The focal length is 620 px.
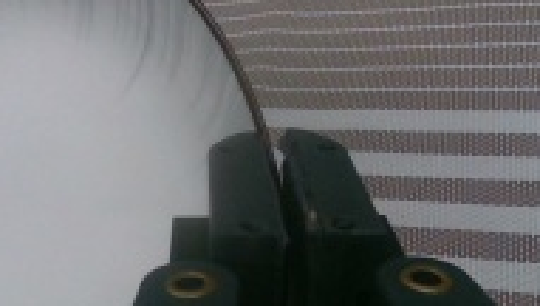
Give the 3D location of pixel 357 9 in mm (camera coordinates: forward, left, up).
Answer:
(323, -45, 74)

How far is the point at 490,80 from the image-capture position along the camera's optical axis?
0.920 ft

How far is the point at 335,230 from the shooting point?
0.076 meters

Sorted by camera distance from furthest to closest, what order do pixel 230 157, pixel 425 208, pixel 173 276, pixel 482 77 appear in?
pixel 482 77
pixel 425 208
pixel 230 157
pixel 173 276

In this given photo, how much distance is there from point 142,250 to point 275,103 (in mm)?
159

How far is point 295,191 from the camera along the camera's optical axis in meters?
0.089

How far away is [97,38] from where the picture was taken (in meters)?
0.160

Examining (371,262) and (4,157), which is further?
(4,157)

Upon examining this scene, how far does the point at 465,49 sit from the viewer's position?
0.959 ft

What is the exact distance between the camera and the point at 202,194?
0.472 feet

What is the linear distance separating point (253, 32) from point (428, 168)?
123mm

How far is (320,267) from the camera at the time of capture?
0.250 ft

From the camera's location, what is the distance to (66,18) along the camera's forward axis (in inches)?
6.35

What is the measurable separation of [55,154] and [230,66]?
6.2 centimetres

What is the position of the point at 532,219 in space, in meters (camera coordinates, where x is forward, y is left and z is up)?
(0.241, -0.098, -0.025)

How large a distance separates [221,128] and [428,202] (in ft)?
0.454

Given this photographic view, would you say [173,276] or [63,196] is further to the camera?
[63,196]

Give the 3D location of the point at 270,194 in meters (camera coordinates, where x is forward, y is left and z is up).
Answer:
(0.087, 0.000, -0.006)

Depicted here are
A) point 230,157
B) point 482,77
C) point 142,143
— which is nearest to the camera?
point 230,157

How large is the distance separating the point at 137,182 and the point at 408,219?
0.131m

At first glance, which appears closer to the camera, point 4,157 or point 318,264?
point 318,264

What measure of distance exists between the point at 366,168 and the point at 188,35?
0.470 ft

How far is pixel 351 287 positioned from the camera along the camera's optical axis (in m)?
0.077
